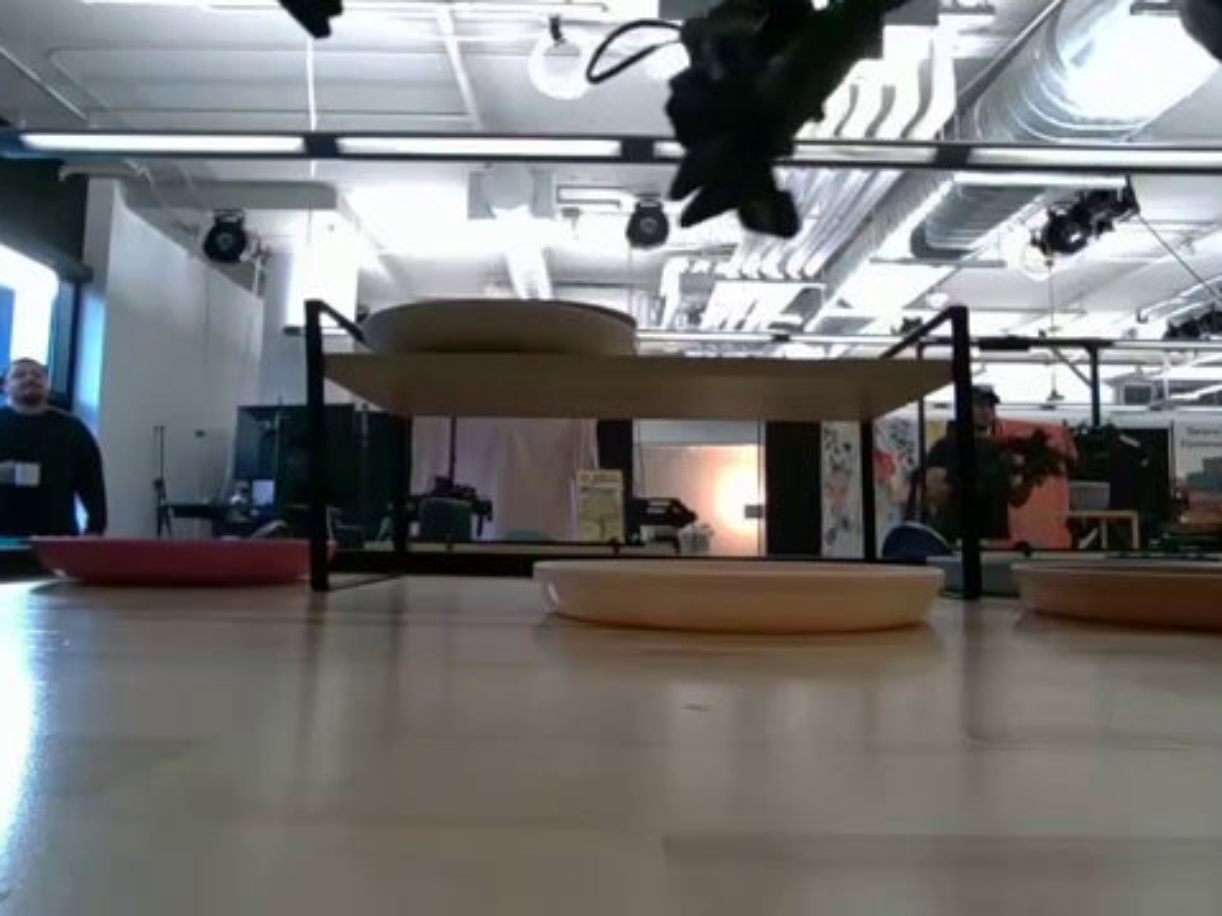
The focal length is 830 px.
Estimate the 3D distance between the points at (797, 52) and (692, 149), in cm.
11.1
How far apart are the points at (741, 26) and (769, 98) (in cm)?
6.9
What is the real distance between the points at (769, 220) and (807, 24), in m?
0.145
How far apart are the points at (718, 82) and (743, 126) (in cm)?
4.3
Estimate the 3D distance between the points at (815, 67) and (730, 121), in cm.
8.0
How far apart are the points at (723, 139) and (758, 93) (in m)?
0.040
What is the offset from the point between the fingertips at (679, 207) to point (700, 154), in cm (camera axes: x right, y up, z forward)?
1.4, 3.5, -1.1
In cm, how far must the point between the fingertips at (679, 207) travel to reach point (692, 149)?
4.2
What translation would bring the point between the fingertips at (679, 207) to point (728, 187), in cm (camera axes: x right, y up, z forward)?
3.7, 1.9, 1.4
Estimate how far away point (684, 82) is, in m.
0.645
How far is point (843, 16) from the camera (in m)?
0.627
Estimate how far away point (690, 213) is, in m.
0.612
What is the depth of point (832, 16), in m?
0.626
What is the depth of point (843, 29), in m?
0.625
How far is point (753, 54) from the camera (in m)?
0.555
